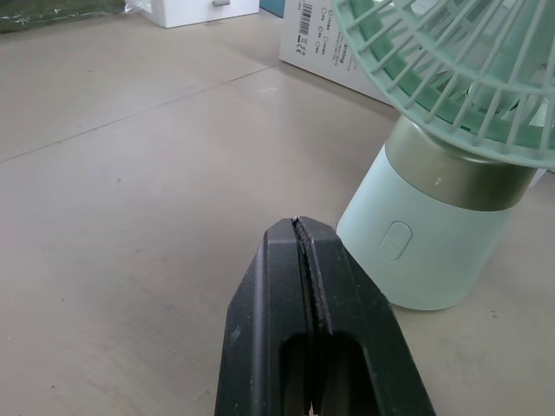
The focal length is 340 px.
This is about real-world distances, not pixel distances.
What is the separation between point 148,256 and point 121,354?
0.168 ft

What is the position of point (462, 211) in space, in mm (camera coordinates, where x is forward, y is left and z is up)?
(144, -78, -2)

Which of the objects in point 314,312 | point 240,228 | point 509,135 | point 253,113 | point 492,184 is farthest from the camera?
point 253,113

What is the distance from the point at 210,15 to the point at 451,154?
417 millimetres

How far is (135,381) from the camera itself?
0.13 meters

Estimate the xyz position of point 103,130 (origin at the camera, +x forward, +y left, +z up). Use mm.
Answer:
(248, 128, 56)

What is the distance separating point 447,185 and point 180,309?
0.13 m

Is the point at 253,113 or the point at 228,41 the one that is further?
the point at 228,41

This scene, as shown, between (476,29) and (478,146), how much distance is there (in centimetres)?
3.5

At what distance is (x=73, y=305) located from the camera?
146 mm

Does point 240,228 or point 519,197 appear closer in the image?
point 519,197

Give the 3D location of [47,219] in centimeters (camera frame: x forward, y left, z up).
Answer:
(18.1, 12.4, -0.7)

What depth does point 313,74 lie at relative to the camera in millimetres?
372

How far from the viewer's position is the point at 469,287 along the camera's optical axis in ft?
0.57

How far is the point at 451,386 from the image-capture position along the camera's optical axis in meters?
0.14

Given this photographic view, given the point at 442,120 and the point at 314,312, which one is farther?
the point at 442,120

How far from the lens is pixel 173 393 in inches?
4.96

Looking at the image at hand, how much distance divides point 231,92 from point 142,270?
0.21 m

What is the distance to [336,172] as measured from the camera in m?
0.25

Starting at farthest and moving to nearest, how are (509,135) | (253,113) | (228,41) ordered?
(228,41)
(253,113)
(509,135)

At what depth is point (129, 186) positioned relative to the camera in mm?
209

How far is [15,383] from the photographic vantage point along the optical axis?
0.12 meters

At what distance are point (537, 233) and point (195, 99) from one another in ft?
0.93
